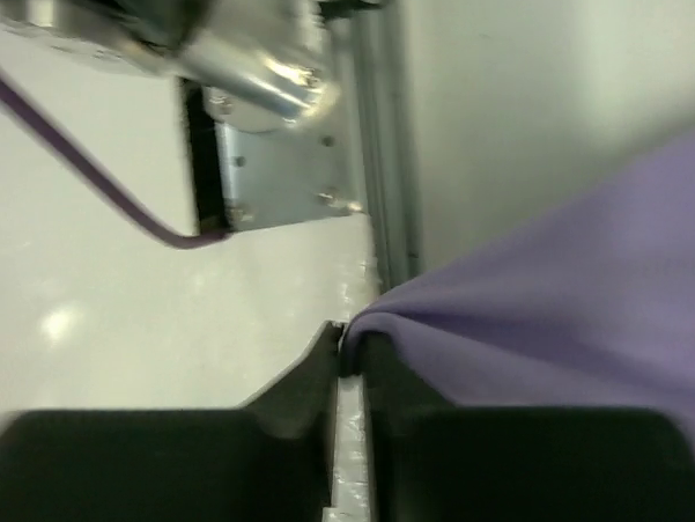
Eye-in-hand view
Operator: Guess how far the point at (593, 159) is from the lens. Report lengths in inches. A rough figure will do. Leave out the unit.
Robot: 7
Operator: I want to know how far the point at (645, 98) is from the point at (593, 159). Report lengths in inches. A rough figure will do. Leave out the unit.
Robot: 1
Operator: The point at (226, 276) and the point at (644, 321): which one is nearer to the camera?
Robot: point at (644, 321)
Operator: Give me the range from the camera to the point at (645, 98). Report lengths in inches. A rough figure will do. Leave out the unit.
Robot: 7
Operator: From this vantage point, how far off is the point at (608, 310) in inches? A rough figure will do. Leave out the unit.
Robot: 7
